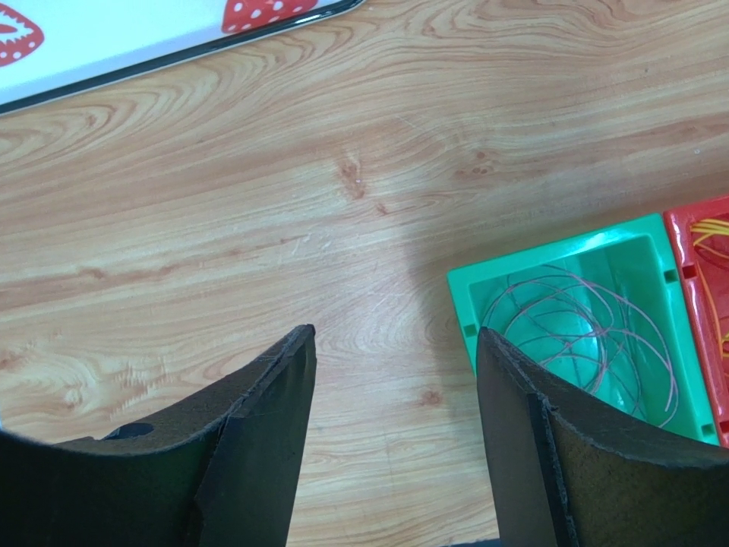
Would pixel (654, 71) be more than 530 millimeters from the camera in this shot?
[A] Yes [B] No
B
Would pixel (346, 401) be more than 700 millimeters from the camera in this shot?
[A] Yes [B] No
B
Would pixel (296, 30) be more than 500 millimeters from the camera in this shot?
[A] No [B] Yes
A
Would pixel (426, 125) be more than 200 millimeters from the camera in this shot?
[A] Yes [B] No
A
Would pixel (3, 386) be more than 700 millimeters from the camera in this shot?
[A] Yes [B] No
B
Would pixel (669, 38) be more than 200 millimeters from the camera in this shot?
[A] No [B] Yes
B
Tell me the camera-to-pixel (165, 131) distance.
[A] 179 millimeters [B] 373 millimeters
B
